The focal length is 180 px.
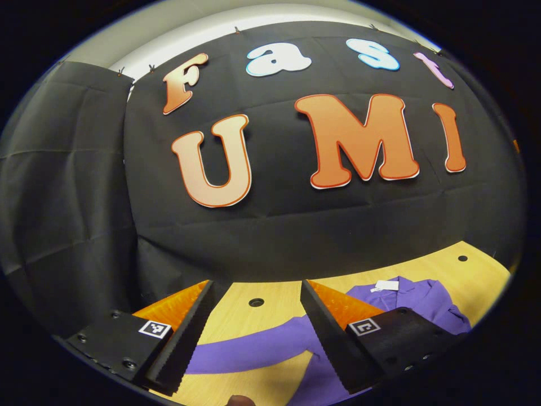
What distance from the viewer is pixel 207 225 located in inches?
26.96

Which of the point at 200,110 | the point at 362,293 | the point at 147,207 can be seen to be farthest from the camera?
the point at 147,207

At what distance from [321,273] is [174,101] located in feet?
3.502

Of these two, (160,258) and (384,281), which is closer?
(384,281)

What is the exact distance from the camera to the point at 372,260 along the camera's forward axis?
605mm

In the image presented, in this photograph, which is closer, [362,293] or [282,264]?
[362,293]

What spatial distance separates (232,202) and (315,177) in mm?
301

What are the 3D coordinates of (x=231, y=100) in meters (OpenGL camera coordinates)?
(-0.136, 0.432, -0.553)

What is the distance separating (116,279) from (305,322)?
0.845 m

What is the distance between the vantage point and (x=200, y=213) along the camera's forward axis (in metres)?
0.679

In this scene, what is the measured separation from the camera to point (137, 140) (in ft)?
2.254

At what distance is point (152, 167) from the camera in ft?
2.271

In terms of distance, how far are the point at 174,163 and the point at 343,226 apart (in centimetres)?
71.3

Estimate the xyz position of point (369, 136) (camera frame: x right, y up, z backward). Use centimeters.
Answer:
(31.3, 23.3, -46.5)

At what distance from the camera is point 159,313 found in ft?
0.250

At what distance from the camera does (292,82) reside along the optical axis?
484 millimetres

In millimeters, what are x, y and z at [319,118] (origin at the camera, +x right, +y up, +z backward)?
(156, 296, -486)

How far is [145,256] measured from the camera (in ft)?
2.502

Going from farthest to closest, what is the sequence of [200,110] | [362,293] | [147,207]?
[147,207] > [200,110] > [362,293]

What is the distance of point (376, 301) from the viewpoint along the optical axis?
41.2cm

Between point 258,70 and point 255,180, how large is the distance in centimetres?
49.1

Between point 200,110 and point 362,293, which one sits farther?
point 200,110

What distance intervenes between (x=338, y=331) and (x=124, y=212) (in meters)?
1.034
